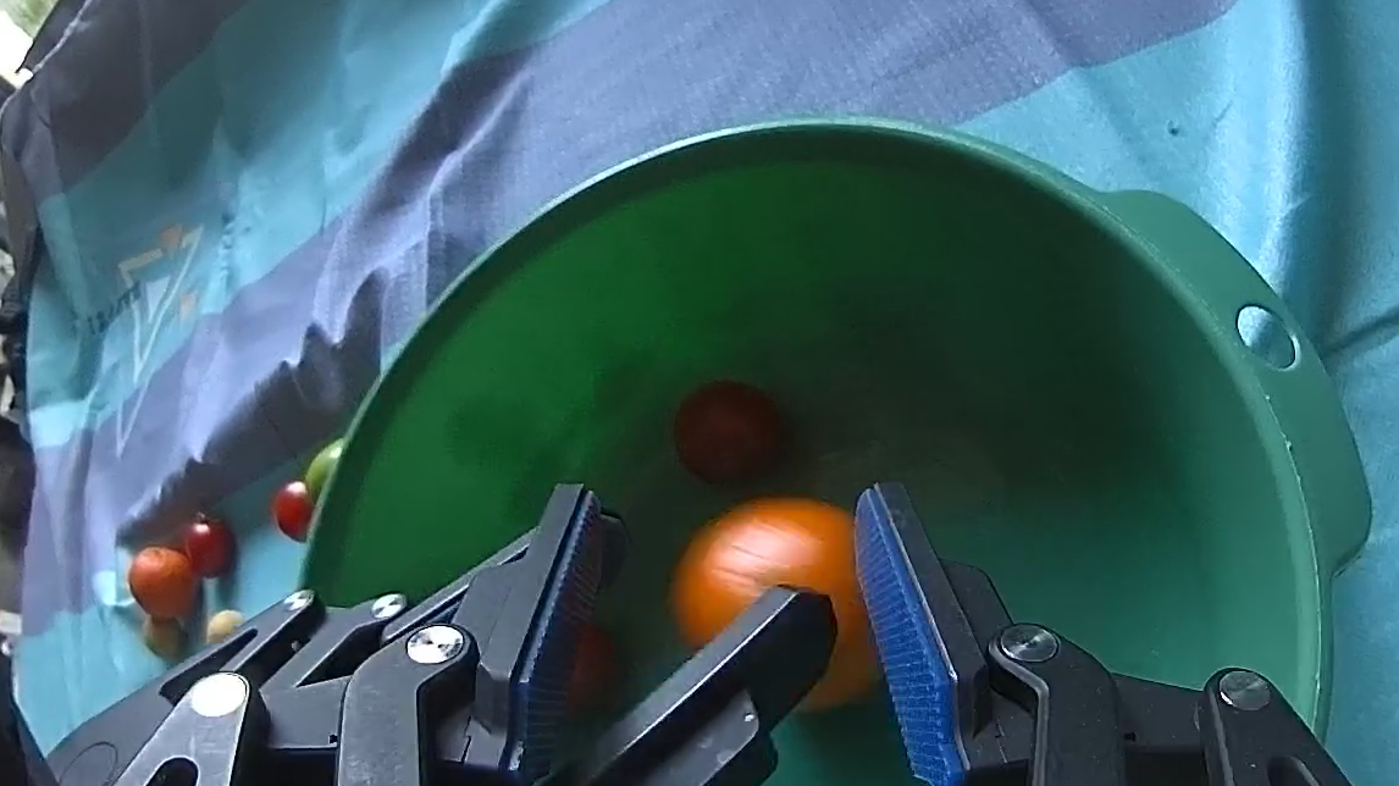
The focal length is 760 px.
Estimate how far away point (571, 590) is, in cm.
9.9
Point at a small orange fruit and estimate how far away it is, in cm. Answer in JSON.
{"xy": [161, 577], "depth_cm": 29.0}
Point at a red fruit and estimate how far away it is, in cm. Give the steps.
Pixel: (729, 431)
Edges: (677, 450), (784, 417)
Span in the image = √((784 - 677)² + (450 - 417)²) = 112 px
Physical span ≈ 2.9 cm
Distance = focal length × physical span / span in the image = 760 × 2.9 / 112 = 19.7 cm
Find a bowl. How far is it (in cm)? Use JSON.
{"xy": [1196, 449], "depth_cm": 10.5}
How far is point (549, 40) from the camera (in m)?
0.35
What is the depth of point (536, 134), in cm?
31.8
